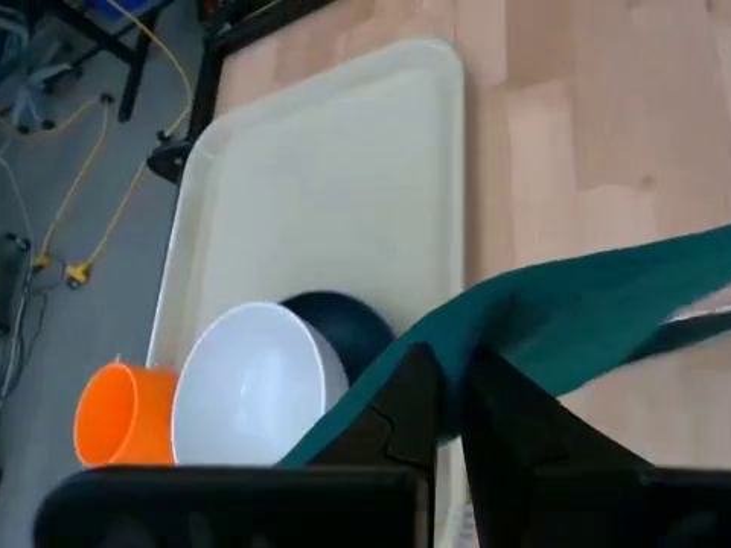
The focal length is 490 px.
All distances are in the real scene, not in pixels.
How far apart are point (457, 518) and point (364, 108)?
369 millimetres

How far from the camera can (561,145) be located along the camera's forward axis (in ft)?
1.19

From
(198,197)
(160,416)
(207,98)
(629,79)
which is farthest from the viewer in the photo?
(207,98)

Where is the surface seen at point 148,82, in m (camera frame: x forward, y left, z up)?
(2.868, 1.249, 1.100)

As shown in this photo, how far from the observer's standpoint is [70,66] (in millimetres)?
3520

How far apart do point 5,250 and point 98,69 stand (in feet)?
4.38

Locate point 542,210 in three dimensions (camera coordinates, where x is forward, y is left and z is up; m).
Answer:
(0.355, -0.129, 0.046)

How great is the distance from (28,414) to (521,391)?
3.04 meters

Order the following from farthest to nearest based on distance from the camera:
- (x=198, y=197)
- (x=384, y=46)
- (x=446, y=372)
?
(x=198, y=197) → (x=384, y=46) → (x=446, y=372)

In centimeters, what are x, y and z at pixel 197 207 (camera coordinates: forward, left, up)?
(57.8, 19.5, 7.7)

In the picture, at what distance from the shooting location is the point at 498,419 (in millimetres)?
68

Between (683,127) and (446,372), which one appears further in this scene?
(683,127)

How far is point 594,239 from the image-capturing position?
0.33 m

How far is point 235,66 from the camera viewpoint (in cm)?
64.8

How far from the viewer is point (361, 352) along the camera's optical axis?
1.274ft

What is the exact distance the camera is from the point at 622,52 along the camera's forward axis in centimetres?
35.8

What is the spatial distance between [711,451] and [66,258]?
10.305 ft

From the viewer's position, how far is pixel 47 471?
88.02 inches

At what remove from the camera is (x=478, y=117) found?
0.41 metres

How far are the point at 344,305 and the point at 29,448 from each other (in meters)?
2.67

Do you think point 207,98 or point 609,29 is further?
point 207,98

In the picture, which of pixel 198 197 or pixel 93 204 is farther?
pixel 93 204

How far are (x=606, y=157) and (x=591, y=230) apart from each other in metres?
0.06
